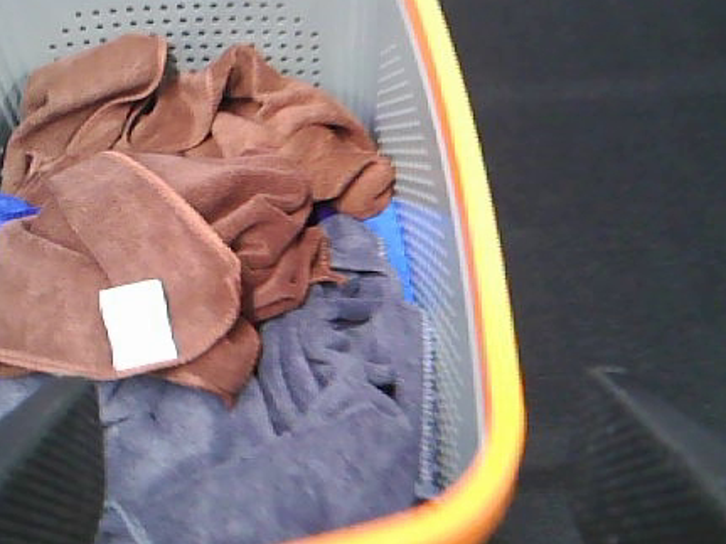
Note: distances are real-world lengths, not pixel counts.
**What's the as-the-crow-flies distance from the spot at pixel (117, 69) to the spot at pixel (54, 438)?**
About 43.8 cm

**distance camera the spot at pixel (634, 416)**
About 10.3 cm

**how far is it the spot at pixel (453, 354) to the spot at pixel (9, 332)**
About 19.1 cm

**Find the depth of the spot at pixel (54, 438).**
About 10.1 cm

**Given the spot at pixel (228, 147) and the spot at pixel (9, 332), return the one closer to the camera.**
The spot at pixel (9, 332)

**Given the spot at pixel (453, 354) and the spot at pixel (117, 69), return the one farther from the camera.**
The spot at pixel (117, 69)

**Checking: how far is the spot at pixel (688, 74) from my camera right now?**
About 63.3 cm

**Please compute the straight-line distance between the spot at pixel (688, 74) and the spot at pixel (634, 416).**
About 59.5 cm

